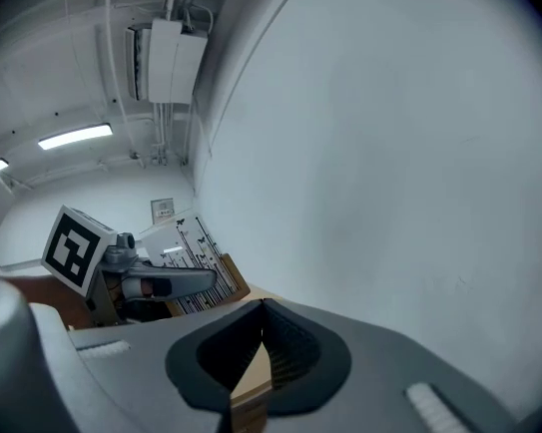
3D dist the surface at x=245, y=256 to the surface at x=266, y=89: 1.05 meters
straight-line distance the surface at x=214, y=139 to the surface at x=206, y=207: 1.01 meters
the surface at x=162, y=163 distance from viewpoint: 2.65 meters
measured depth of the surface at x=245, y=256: 1.08 meters
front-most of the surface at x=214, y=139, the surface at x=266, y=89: The surface at x=266, y=89
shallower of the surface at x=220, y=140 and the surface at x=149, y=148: The surface at x=220, y=140
